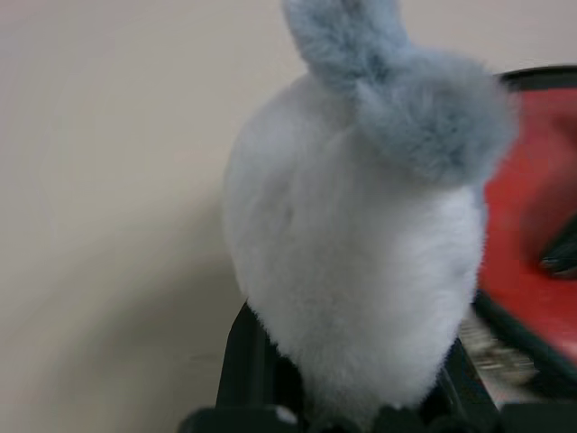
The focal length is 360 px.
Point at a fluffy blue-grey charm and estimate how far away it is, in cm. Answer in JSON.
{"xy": [361, 235], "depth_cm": 5.5}
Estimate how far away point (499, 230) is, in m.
0.134
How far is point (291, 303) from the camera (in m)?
0.063
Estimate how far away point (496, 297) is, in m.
0.119
